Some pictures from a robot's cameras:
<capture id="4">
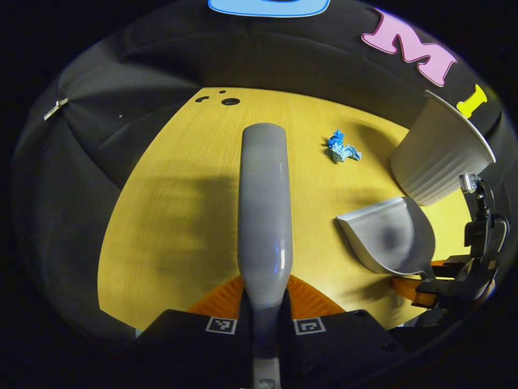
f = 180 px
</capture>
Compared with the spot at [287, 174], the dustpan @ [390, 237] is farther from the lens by 11.2 cm.
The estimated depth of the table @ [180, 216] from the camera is 23.8 cm.
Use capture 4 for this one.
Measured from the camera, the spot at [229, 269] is 20.3 cm away.
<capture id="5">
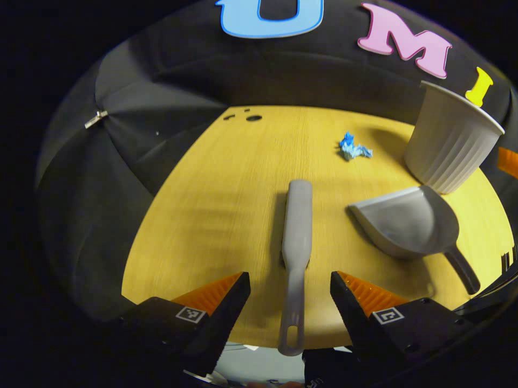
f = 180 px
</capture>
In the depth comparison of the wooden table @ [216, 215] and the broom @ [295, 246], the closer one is the broom.
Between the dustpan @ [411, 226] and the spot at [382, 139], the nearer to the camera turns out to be the dustpan @ [411, 226].
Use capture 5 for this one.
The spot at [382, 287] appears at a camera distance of 15.8 cm.
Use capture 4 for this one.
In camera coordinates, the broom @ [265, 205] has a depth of 10.8 cm.
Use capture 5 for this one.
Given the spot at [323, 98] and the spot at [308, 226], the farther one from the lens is the spot at [323, 98].
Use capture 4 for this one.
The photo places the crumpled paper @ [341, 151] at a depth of 32.2 cm.
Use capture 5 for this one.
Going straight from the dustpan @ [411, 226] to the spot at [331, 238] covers 15.4 cm.
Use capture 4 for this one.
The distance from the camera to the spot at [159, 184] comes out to 26.5 cm.
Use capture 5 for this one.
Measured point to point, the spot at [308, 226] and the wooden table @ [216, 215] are 15.9 cm apart.
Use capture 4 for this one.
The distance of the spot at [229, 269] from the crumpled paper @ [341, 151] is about 32.3 cm.
